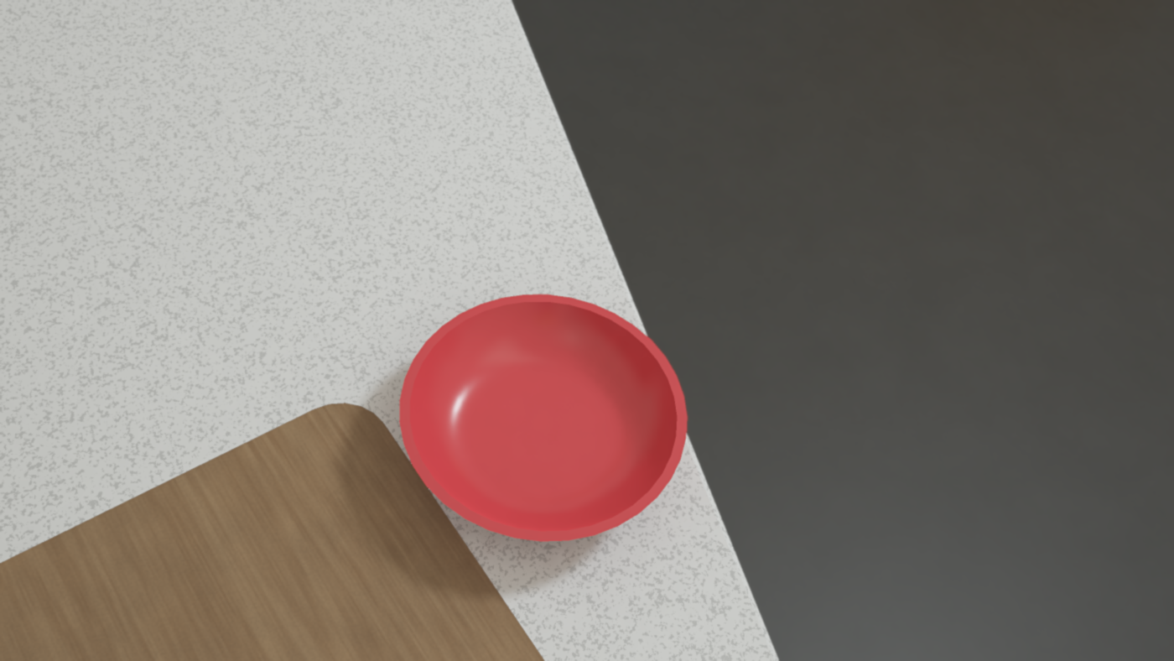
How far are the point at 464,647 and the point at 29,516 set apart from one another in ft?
0.42

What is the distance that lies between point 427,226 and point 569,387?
8.2 cm

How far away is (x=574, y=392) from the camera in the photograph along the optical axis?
1.133 feet

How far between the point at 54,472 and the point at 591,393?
15.8 cm

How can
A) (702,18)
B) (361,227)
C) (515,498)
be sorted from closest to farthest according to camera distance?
(515,498), (361,227), (702,18)

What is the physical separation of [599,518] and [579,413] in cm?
4.2

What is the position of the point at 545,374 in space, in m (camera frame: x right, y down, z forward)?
(-0.013, 0.014, 0.348)

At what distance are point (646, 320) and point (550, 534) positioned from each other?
0.90 metres

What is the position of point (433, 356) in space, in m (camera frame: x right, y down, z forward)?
(-0.046, 0.008, 0.333)

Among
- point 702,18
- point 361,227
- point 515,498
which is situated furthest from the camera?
point 702,18

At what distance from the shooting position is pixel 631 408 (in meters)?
0.34

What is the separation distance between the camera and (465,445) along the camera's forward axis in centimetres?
33.0

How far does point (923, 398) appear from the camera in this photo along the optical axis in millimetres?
1175

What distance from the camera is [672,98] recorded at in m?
1.41

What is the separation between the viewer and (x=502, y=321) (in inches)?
13.62

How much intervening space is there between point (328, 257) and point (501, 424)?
8.8 cm

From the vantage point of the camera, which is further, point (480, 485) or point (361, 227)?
point (361, 227)

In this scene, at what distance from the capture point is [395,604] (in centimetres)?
30.3

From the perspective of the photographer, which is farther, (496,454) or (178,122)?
(178,122)

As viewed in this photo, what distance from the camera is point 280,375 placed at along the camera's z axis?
342 millimetres

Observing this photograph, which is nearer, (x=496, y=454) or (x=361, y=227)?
(x=496, y=454)

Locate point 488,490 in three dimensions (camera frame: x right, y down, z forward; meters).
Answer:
(-0.029, 0.047, 0.322)

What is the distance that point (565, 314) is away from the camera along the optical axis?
0.35 meters
